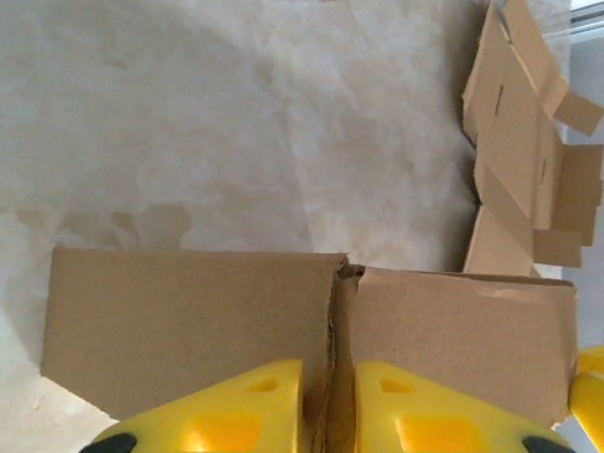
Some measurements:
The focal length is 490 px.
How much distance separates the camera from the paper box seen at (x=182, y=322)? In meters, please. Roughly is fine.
0.13 meters.
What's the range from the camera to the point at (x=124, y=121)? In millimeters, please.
218 millimeters.
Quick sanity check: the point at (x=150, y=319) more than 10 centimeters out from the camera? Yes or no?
Yes.
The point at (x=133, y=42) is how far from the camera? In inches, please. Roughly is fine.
9 inches.
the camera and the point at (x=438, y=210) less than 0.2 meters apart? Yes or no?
No.
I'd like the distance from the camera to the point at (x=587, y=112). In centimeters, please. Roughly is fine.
60 centimeters.
